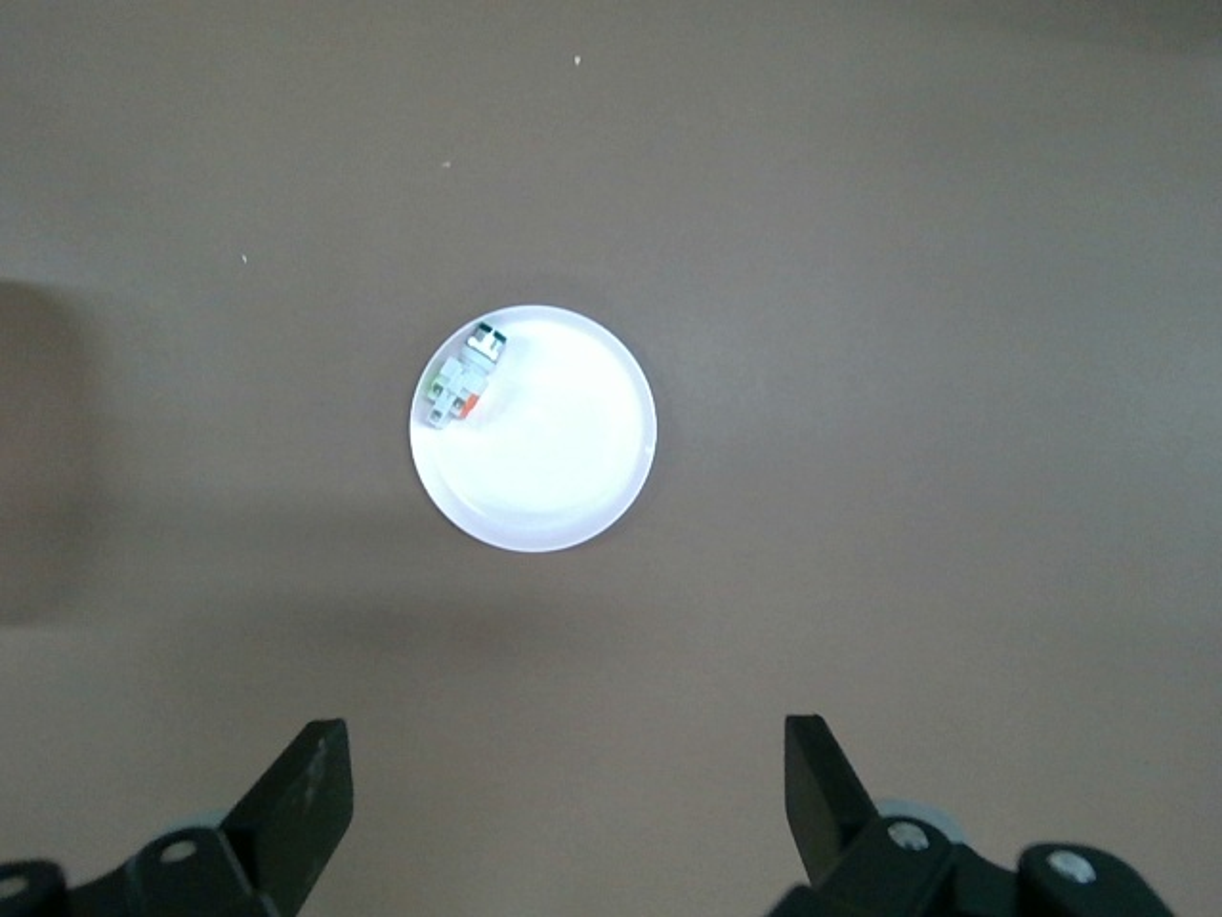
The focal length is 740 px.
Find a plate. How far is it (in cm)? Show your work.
Pixel: (537, 472)
Opposite edges: (409, 428), (655, 428)
Apparent size = 655 - 409 = 246 px
Physical size: about 18.6 cm
Distance = focal length * physical size / apparent size = 740 * 18.6 / 246 = 56.0 cm
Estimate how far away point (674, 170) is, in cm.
57.1
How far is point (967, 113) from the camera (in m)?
0.583
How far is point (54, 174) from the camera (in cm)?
54.4
